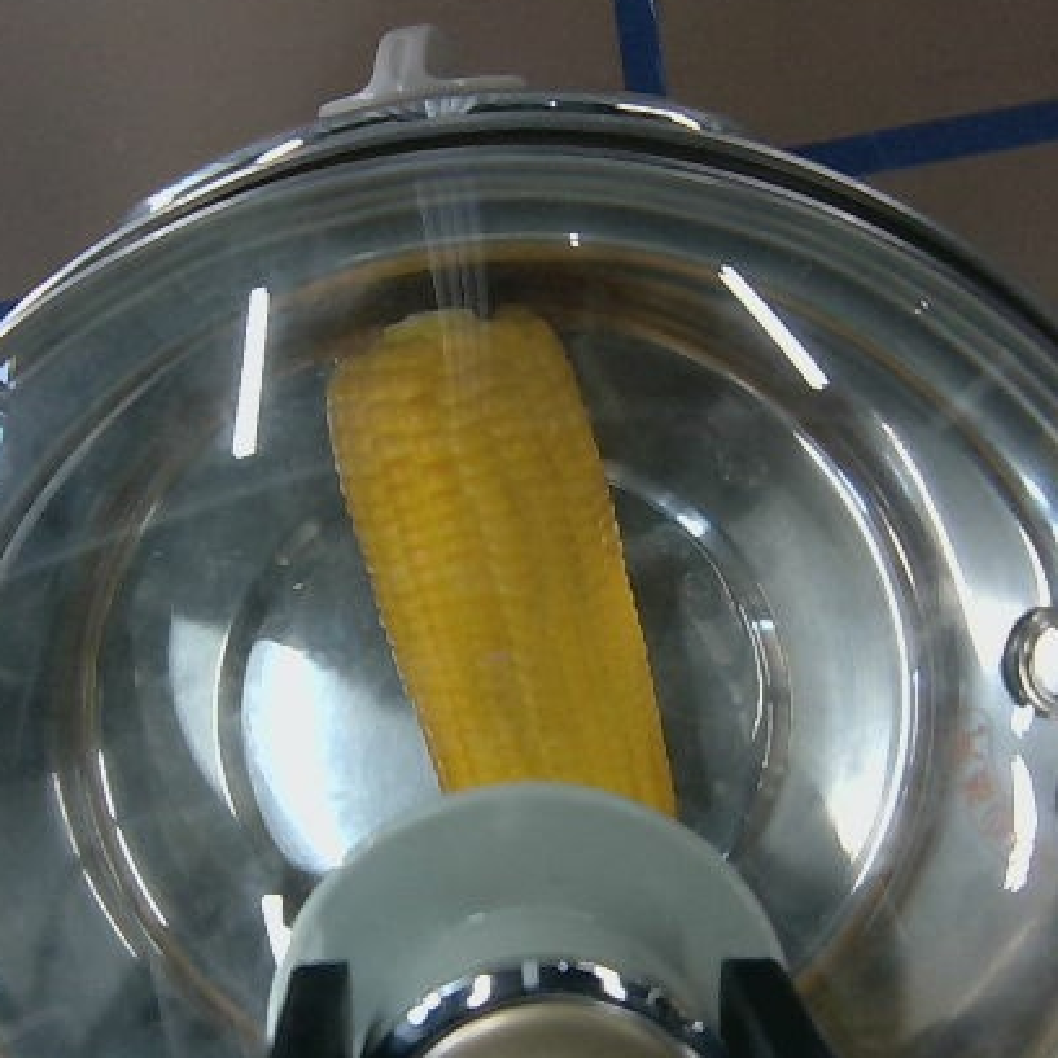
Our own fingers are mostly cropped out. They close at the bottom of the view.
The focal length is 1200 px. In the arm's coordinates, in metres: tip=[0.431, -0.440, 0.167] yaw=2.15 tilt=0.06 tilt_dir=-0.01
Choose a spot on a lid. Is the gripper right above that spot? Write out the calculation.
Lid: at (79, 740)
Going straight down, the gripper lands at: (535, 1025)
Gap right in the image ≈ -0.089 m
Gap up in the image ≈ 0.016 m
Image right, in the arm's axes = (cos(yaw), sin(yaw)) = (cos(2.15), sin(2.15)) = (-0.547, 0.837)
Image up, in the arm's axes = (-sin(yaw), cos(yaw)) = (-0.837, -0.547)
Move = gap right × image right + gap up × image up = -0.089 × (-0.547, 0.837) + 0.016 × (-0.837, -0.547) = (0.035, -0.083) m
Target = tip + move = (0.431, -0.440) + (0.035, -0.083) = (0.466, -0.523) m
Distance to move = √(0.035² + (-0.083)²) = 0.090 m
Lined up (within 0.02 m)? 0.090 ≥ 0.02, so no
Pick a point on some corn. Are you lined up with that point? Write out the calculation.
Corn: at (491, 584)
Going straight down, the gripper lands at: (535, 1025)
Gap right in the image ≈ -0.005 m
Gap up in the image ≈ 0.049 m
Image right, in the arm's axes = (cos(yaw), sin(yaw)) = (cos(2.15), sin(2.15)) = (-0.547, 0.837)
Image up, in the arm's axes = (-sin(yaw), cos(yaw)) = (-0.837, -0.547)
Move = gap right × image right + gap up × image up = -0.005 × (-0.547, 0.837) + 0.049 × (-0.837, -0.547) = (-0.038, -0.031) m
Target = tip + move = (0.431, -0.440) + (-0.038, -0.031) = (0.393, -0.471) m
Distance to move = √((-0.038)² + (-0.031)²) = 0.049 m
Lined up (within 0.02 m)? 0.049 ≥ 0.02, so no
